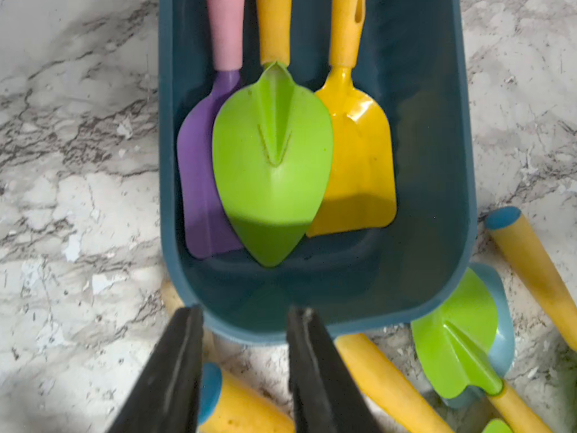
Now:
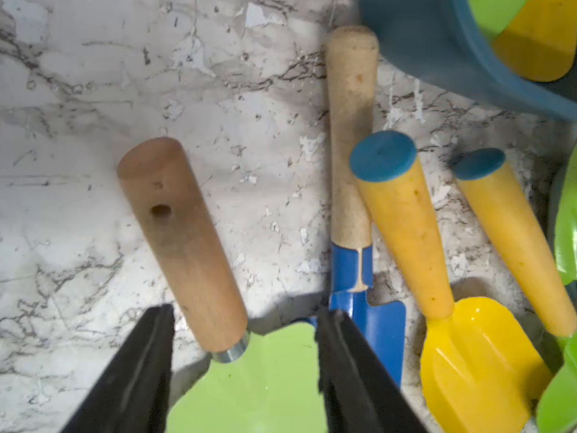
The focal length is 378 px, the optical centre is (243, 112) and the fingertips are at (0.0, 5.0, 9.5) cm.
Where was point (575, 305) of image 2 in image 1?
[452, 424]
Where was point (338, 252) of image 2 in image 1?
out of view
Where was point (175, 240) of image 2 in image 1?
out of view
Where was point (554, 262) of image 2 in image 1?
[423, 391]
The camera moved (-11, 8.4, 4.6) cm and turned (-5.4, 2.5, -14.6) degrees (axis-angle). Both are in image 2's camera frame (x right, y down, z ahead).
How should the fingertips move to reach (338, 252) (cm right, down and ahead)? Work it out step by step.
In image 1: out of view, so can't triangulate
Estimated depth ≈ 16.9 cm
Right of the camera ≈ 4.2 cm
Down from the camera ≈ 5.9 cm
From the fingertips = (right, down, depth) - fingertips = (4.2, 5.9, 16.9) - (0.0, 5.0, 9.5) = (4.2, 0.9, 7.4) cm
If I closed now, would that point be between the fingertips? no
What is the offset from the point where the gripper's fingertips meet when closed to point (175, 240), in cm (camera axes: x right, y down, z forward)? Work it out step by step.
In image 1: out of view, so can't triangulate
Estimated depth ≈ 12.4 cm
Right of the camera ≈ -2.2 cm
Down from the camera ≈ 3.9 cm
From the fingertips = (right, down, depth) - fingertips = (-2.2, 3.9, 12.4) - (0.0, 5.0, 9.5) = (-2.2, -1.1, 2.9) cm
If I closed now, would that point be between the fingertips? no
